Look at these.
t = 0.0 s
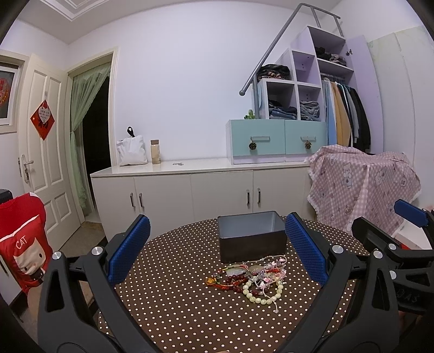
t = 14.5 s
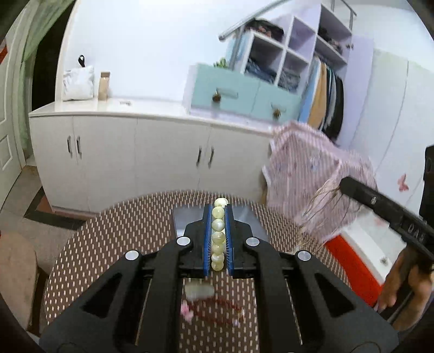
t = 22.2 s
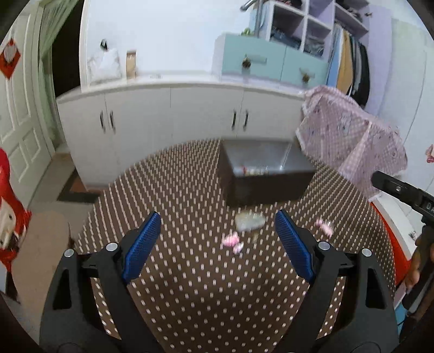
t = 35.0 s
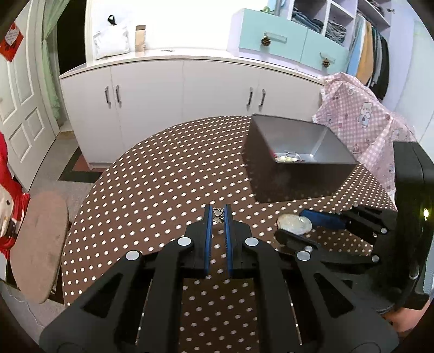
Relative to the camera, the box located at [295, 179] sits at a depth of 16.8 centimetres.
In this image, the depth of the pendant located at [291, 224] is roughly 16.4 centimetres.
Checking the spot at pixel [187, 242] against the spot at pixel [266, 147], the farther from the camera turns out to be the spot at pixel [266, 147].
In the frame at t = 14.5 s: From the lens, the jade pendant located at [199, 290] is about 19.3 centimetres away.
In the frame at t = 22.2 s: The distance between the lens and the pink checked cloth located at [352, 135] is 60.9 centimetres.
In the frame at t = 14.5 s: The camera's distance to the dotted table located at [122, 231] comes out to 25.0 centimetres.
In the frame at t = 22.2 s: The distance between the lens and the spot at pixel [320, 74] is 84.5 centimetres.
